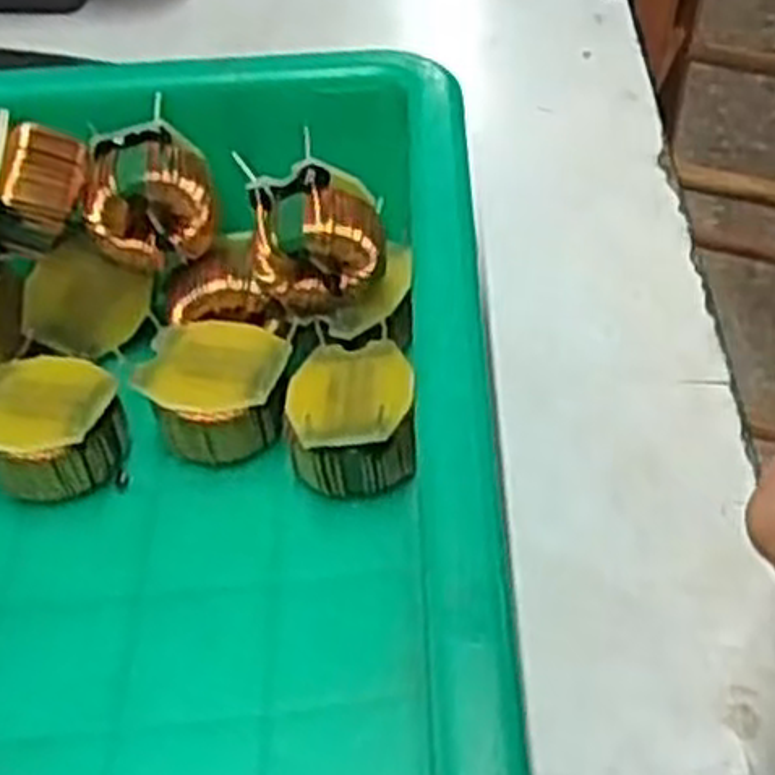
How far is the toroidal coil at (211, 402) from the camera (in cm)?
25.7
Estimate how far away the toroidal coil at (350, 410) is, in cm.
25.0
